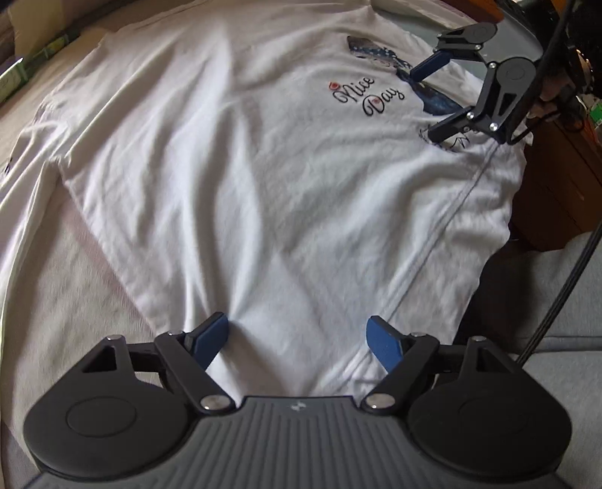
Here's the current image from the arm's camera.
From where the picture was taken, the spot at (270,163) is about one hundred eighty-five millimetres away.
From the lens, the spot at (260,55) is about two hundred twenty-six millimetres away.
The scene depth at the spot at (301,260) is one hundred sixty-eight millimetres.
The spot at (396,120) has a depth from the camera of two hundred twenty millimetres.
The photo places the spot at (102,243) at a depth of one hundred fifty-four millimetres.
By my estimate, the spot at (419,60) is two hundred seventy-three millimetres from the camera.
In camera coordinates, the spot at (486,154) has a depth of two hundred thirty millimetres.
